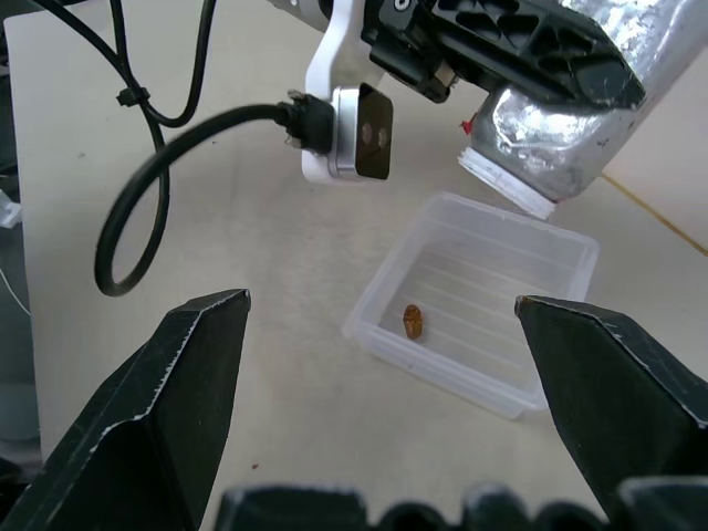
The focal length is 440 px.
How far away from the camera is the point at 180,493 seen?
0.064 m

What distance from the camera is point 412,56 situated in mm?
157

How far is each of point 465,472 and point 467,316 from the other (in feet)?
0.270

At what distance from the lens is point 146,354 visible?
0.067 m

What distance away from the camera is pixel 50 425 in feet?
0.766

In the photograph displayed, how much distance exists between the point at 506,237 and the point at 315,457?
17.3 centimetres

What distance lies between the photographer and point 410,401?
0.734ft

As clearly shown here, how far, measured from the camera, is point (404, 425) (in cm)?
21.7

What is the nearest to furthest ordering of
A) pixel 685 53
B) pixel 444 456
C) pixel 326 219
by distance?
pixel 685 53 → pixel 444 456 → pixel 326 219

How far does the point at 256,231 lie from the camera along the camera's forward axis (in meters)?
0.301

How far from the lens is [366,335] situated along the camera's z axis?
244 millimetres

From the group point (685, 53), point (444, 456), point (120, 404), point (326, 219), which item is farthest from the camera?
point (326, 219)

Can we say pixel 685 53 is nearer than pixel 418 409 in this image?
Yes

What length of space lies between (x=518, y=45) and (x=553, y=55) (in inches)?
0.41

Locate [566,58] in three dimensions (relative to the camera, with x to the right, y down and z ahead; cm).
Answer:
(6.2, -5.8, 12.2)

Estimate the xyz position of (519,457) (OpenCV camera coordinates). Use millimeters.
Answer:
(80, 90, 202)

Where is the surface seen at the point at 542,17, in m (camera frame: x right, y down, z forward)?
(0.055, -0.070, 0.122)

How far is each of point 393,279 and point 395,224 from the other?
0.045m

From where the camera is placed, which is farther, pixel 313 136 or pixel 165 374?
pixel 313 136

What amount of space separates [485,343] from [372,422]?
0.074 metres

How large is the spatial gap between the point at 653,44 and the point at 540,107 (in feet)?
0.103

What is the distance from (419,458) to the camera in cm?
20.7

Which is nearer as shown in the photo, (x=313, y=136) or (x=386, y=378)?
(x=313, y=136)
